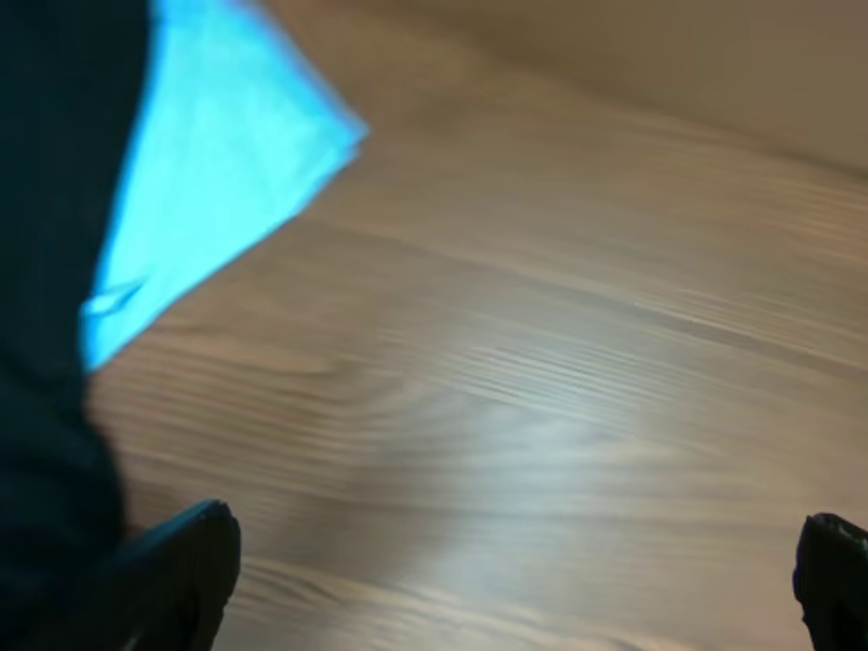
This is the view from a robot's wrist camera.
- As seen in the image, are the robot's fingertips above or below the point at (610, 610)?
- above
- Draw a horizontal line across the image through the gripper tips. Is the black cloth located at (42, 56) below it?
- no
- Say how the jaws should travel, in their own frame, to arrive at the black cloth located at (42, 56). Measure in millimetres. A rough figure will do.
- 284 millimeters left, 64 millimeters up and 308 millimeters forward
